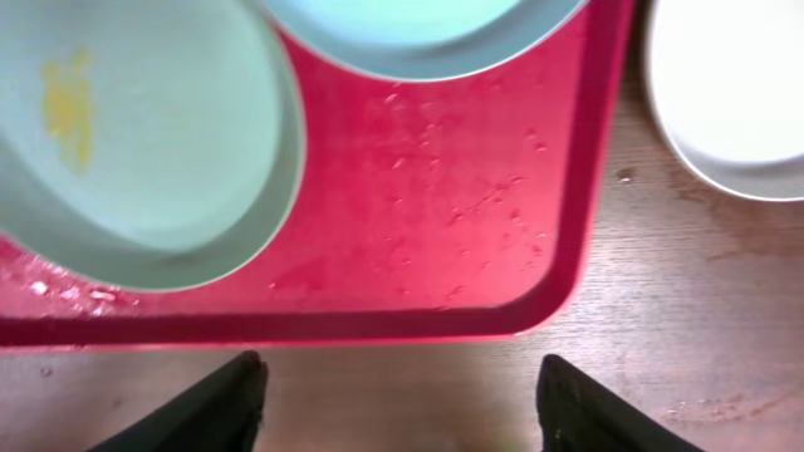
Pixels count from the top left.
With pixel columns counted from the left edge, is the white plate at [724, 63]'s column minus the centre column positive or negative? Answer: positive
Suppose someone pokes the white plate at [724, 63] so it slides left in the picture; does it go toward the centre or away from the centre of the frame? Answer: toward the centre
